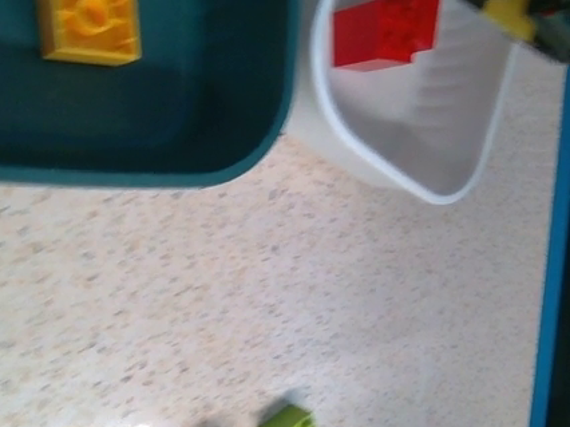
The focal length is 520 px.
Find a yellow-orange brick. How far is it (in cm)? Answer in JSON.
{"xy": [87, 3], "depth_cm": 20.1}
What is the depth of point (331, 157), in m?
0.312
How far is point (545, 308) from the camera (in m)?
0.602
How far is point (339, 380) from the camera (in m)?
0.369
